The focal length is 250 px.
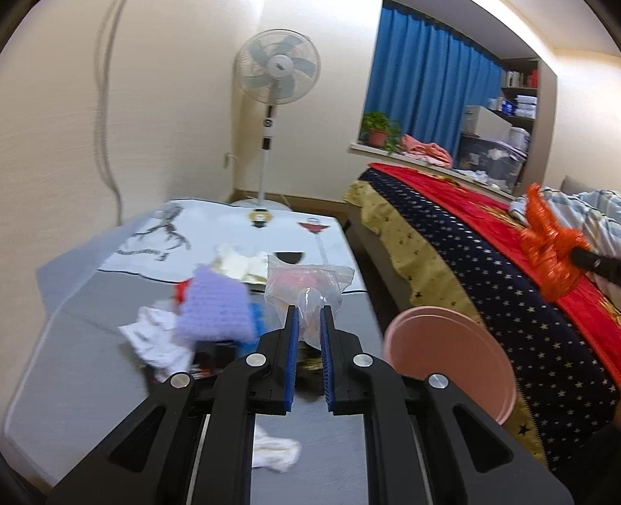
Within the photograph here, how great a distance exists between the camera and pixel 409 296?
628 mm

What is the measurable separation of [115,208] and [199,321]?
0.332 meters

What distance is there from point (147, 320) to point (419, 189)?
0.766 metres

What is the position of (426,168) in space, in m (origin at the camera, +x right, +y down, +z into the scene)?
(0.859, -0.619, 1.613)

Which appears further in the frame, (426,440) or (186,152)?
(186,152)

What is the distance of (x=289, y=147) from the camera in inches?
57.95

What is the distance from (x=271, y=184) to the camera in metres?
1.584

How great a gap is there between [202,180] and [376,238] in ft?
2.397

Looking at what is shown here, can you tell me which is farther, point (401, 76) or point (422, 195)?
point (401, 76)

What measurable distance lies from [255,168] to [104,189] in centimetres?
127.5

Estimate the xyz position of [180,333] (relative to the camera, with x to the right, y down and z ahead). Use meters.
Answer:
(-0.135, 0.084, 0.220)

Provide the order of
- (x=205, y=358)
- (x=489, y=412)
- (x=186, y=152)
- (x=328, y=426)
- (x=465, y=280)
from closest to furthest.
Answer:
(x=328, y=426) < (x=205, y=358) < (x=489, y=412) < (x=465, y=280) < (x=186, y=152)

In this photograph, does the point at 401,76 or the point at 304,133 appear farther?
the point at 401,76

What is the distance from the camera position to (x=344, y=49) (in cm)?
116.7

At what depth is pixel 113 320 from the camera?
0.241m

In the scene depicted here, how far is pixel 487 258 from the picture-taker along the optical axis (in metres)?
0.383

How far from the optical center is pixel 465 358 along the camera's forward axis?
1.201 feet

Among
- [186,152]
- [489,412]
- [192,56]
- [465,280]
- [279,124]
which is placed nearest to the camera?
[489,412]

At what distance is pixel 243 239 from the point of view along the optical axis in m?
0.499

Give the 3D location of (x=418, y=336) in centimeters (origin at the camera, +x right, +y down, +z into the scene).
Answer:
(19.5, 15.1, 39.8)

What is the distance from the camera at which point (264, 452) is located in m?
0.153

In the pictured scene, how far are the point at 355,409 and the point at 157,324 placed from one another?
24.4cm

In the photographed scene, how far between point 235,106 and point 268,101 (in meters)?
0.201
